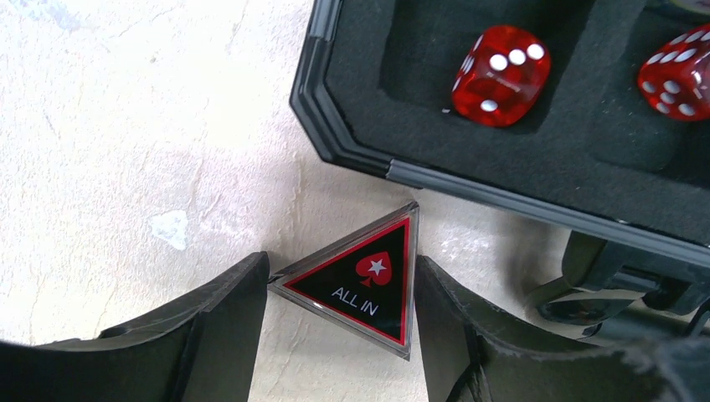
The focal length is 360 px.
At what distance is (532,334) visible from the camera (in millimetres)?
71

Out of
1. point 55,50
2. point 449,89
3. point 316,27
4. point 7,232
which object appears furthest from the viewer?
point 7,232

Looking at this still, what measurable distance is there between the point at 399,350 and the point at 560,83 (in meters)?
0.122

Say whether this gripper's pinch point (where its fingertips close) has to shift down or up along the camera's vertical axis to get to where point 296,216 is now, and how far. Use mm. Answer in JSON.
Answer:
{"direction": "up", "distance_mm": 19}

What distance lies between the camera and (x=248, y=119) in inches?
5.36

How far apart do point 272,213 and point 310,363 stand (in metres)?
0.075

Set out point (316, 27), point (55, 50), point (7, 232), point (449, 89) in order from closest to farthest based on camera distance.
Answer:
1. point (316, 27)
2. point (449, 89)
3. point (55, 50)
4. point (7, 232)

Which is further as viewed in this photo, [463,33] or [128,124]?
[128,124]

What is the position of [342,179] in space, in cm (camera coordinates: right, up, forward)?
(-0.7, 0.9, 14.2)

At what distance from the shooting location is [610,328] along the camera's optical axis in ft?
0.441

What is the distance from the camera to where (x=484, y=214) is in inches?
5.72

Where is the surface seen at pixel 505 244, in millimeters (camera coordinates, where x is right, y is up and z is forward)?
(60, -17, 149)

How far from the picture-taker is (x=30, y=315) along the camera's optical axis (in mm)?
162

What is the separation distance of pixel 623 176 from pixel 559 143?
19mm

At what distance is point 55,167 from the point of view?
142 millimetres

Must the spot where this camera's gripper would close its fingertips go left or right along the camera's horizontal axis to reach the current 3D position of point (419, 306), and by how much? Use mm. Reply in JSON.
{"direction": "right", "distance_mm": 30}

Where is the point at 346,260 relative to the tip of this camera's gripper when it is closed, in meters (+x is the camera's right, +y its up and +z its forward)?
(0.002, 0.001, -0.004)

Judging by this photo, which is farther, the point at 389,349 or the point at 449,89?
the point at 389,349

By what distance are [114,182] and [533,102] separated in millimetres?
153

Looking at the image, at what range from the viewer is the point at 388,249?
0.143m

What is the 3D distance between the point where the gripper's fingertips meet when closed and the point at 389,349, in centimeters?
4.6

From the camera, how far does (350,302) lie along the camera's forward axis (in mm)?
149

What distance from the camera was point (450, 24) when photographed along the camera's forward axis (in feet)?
0.320

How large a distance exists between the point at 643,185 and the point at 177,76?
15.0 cm

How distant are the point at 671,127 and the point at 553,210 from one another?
51mm

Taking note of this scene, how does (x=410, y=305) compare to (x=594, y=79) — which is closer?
(x=594, y=79)

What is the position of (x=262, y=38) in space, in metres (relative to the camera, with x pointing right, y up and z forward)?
(-0.035, 0.058, 0.128)
